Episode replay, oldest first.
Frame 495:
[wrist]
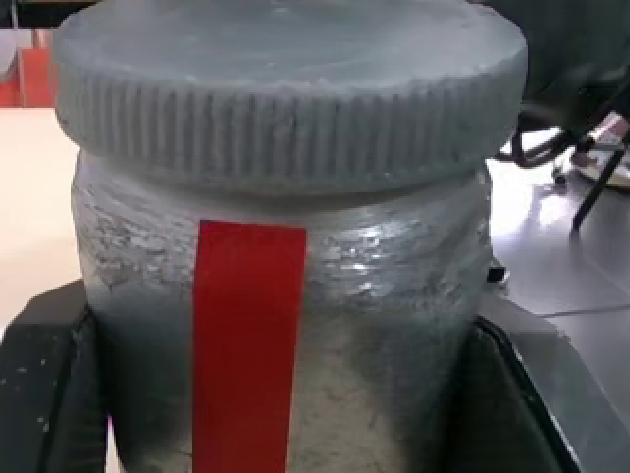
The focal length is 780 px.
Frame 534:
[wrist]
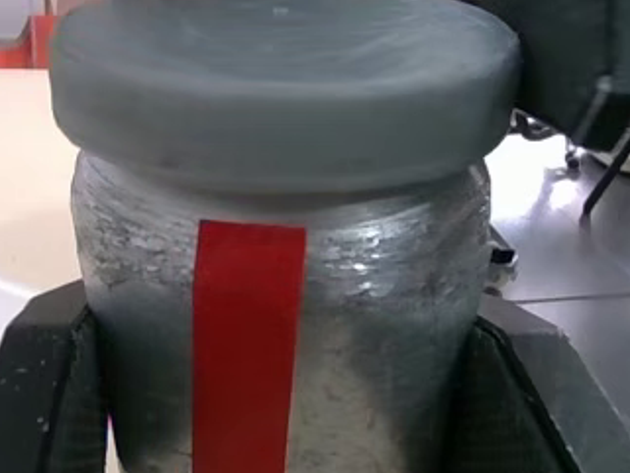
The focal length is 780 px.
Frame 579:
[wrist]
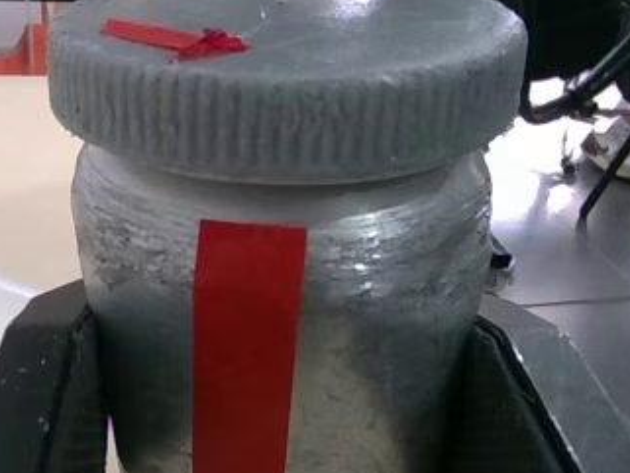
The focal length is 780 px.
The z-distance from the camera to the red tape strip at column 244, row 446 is 0.07 m.
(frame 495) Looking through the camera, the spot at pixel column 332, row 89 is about 0.06 m away.
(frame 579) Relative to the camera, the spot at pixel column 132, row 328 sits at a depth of 0.07 m.
